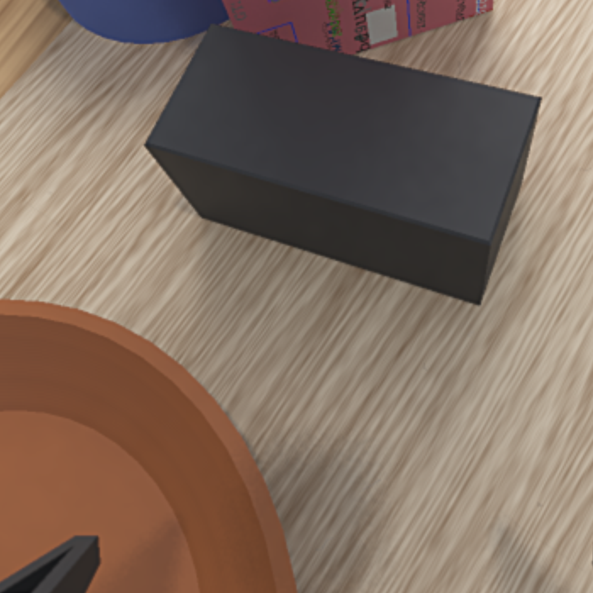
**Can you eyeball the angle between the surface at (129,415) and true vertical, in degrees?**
Approximately 56°.

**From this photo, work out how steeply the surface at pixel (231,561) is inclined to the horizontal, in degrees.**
Approximately 35°.

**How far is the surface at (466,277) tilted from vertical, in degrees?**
Approximately 0°.

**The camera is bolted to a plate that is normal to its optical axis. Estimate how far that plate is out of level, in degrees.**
Approximately 23°.

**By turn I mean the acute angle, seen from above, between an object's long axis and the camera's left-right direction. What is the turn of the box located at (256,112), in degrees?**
Approximately 23°.

